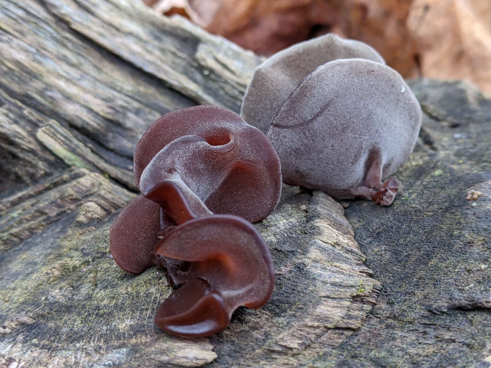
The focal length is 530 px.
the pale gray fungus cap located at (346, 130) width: 4.9 cm.
